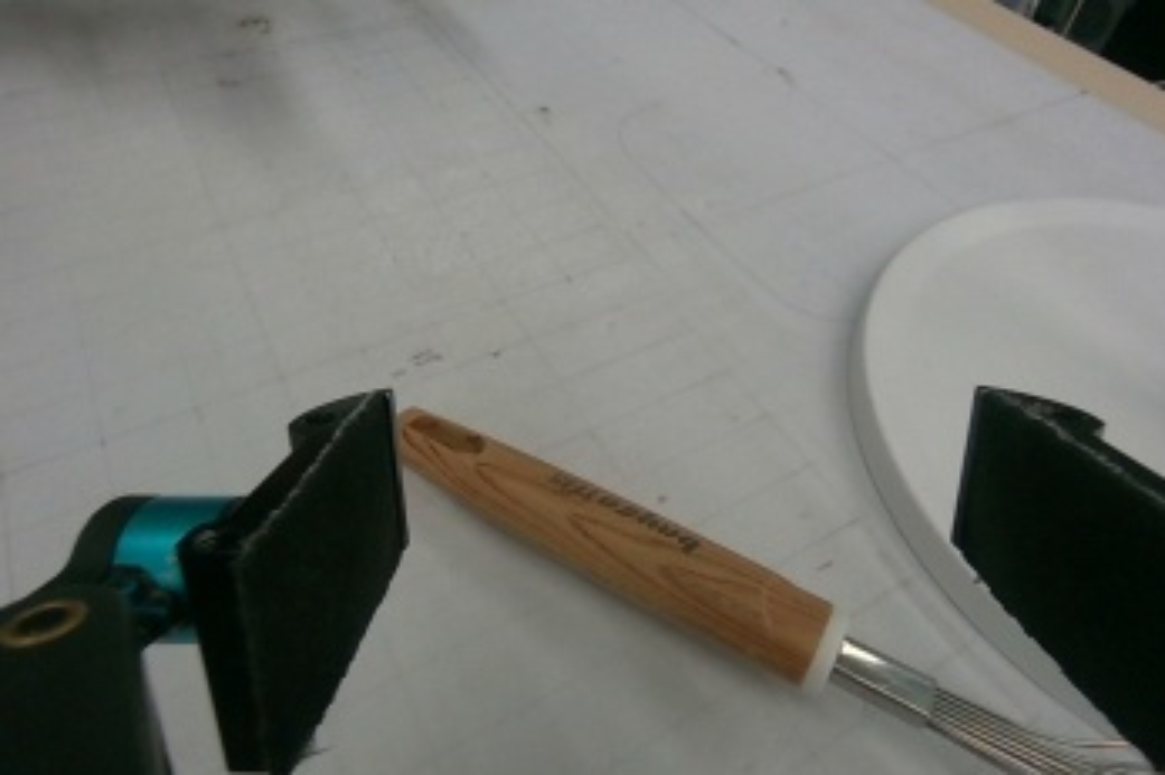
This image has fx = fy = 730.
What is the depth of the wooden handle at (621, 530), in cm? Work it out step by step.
Actual size ~ 1.9 cm
Edges: (597, 578), (635, 504)
Size in pixels = sqrt((635 - 597)**2 + (578 - 504)**2) = 83 px
Depth = focal length * actual size / size in pixels = 730 * 1.9 / 83 = 16.7 cm
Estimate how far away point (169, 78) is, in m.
0.310
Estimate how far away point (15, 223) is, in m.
0.246
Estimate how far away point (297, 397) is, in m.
0.205
